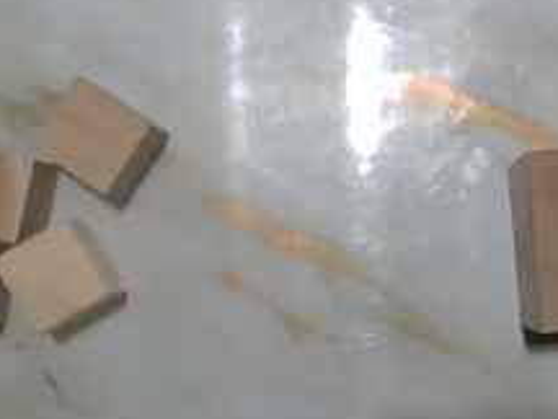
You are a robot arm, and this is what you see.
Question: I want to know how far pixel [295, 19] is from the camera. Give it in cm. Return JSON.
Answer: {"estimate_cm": 43.2}

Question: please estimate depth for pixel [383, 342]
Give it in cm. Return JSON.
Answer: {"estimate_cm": 42.4}

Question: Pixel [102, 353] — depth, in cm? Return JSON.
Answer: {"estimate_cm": 43.3}

